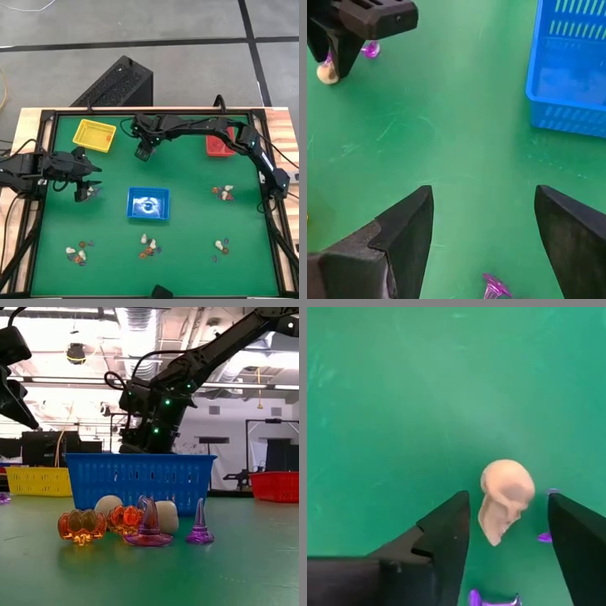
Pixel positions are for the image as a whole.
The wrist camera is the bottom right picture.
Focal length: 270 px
(1) Need to align with the whitish skull at x=505, y=506: what's my horizontal and vertical correction?
Solution: Left: 0.2 cm, down: 0.3 cm.
